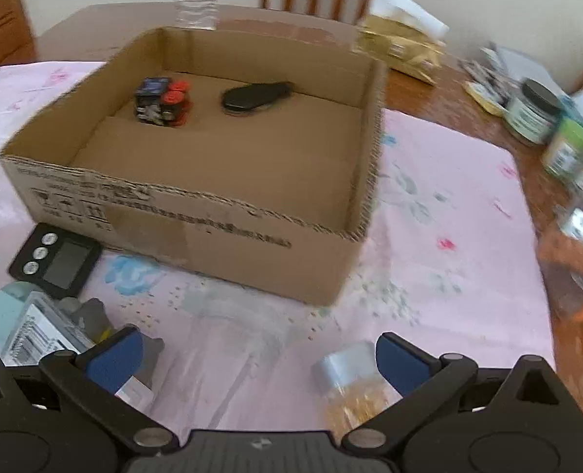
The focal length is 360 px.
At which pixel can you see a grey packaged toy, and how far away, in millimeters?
[45, 334], 149 millimeters

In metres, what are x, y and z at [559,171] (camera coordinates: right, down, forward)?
(0.364, -0.090, 0.385)

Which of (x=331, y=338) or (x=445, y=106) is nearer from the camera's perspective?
(x=331, y=338)

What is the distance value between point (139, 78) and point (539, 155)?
0.524 meters

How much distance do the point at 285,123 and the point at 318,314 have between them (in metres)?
0.192

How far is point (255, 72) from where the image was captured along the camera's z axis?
368 mm

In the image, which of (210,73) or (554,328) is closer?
(554,328)

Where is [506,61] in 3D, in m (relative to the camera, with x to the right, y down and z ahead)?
(0.719, -0.576, 0.939)

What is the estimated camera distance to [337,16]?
3.501 ft

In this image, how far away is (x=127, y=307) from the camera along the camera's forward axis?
0.719ft

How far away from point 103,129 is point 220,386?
25.4cm

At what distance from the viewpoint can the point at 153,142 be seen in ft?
0.950

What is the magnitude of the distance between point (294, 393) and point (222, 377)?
0.146 ft

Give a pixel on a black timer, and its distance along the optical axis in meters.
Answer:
(54,261), 0.222 meters

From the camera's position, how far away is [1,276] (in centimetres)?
21.3

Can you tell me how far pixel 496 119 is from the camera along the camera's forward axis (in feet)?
1.491

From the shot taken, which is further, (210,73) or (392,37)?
(392,37)

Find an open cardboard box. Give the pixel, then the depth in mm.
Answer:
[195, 217], 188 mm

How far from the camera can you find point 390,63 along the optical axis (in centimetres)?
47.4

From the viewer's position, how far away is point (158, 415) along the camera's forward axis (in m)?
0.182
